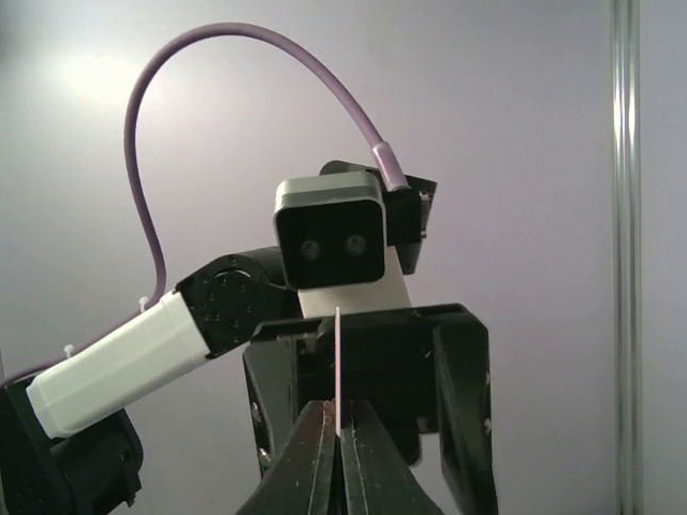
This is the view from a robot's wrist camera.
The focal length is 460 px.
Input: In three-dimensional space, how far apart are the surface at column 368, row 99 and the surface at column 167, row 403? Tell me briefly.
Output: About 55.4 cm.
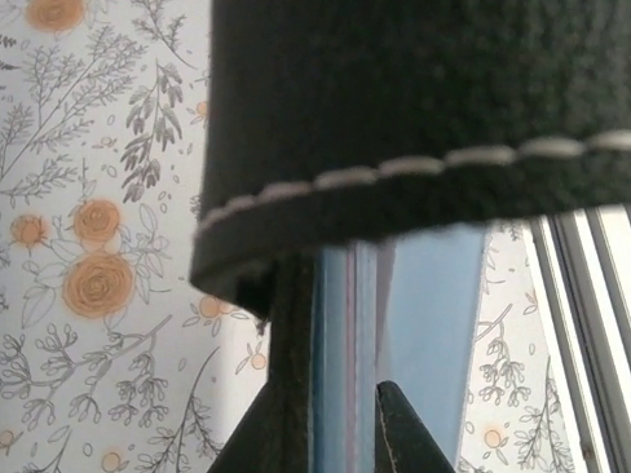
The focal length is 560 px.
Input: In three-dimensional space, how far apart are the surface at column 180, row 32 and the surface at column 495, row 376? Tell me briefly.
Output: About 31.5 cm.
